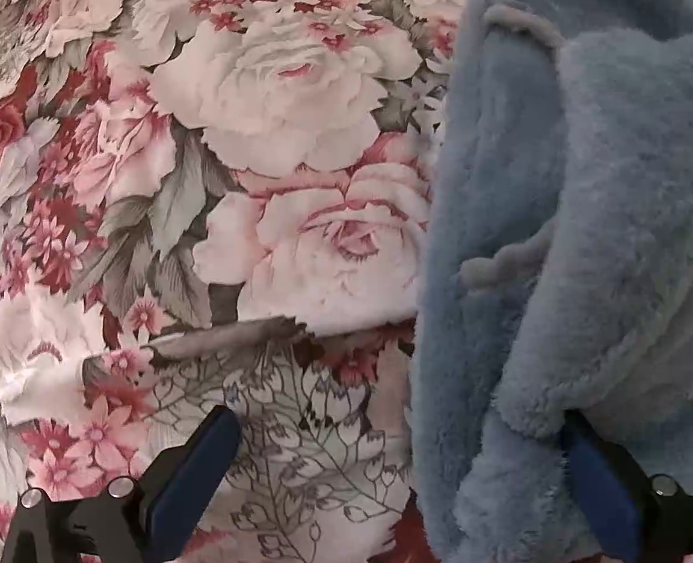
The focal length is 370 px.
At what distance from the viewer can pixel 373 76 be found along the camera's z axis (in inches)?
5.76

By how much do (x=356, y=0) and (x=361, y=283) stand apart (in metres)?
0.154

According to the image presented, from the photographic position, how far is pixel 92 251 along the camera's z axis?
12.4 cm

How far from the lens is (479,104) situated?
0.107 m

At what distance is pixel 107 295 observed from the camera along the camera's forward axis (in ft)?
0.396

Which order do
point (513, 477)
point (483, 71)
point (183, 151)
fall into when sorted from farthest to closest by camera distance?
point (183, 151), point (483, 71), point (513, 477)

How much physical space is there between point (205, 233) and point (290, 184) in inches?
1.43

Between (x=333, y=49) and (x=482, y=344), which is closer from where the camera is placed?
(x=482, y=344)

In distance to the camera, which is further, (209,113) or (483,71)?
(209,113)

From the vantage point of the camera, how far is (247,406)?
4.44 inches

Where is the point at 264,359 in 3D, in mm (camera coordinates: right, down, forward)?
(-27, 25, 118)

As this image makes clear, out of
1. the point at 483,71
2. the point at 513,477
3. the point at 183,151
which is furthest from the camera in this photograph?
the point at 183,151

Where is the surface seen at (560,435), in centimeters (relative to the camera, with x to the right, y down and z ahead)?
(6.2, 4.4, 8.8)

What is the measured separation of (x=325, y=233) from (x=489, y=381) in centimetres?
7.6

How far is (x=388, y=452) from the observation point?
0.114 metres

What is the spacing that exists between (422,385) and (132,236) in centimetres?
11.9

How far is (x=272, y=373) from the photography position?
117 mm

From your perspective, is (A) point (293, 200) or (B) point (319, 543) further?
(A) point (293, 200)

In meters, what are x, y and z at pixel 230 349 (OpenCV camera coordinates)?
(-0.039, 0.022, 0.118)

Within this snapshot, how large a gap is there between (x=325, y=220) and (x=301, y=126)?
0.137 ft

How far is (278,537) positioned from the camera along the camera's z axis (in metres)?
0.097

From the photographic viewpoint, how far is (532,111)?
0.323 feet

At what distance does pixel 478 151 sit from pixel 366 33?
98 millimetres
